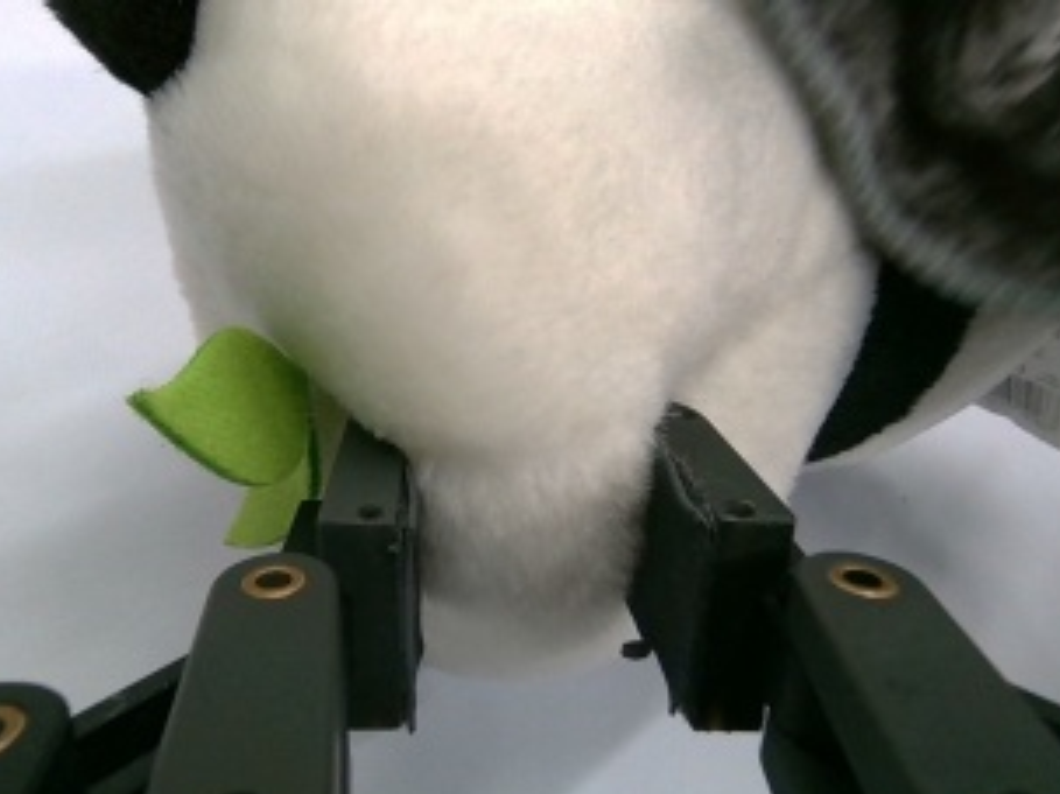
Q1. Where should a text box go to avoid covering the green felt leaf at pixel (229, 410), left or right?
A1. Right.

Q2. Which of the green felt leaf or the plush panda has the larger y coordinate if y increases downward in the image?
A2. The green felt leaf.

Q3. Would the centre of the photo get closer to the green felt leaf if the green felt leaf were nudged slightly leftward?
A3. No.

